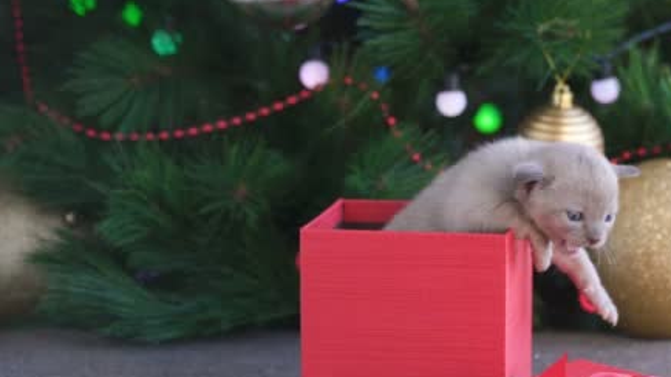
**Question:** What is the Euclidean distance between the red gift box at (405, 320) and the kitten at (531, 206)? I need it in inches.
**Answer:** The distance is about 3.4 inches.

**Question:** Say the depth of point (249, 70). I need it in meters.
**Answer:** About 1.134 meters from the camera.

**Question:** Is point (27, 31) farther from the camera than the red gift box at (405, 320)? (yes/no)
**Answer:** Yes

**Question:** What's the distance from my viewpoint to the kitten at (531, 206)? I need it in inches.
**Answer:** Looks like 35.0 inches.

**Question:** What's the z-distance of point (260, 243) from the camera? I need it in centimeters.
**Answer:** 109.2 centimeters from the camera.

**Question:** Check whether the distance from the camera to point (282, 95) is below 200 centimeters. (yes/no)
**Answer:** Yes

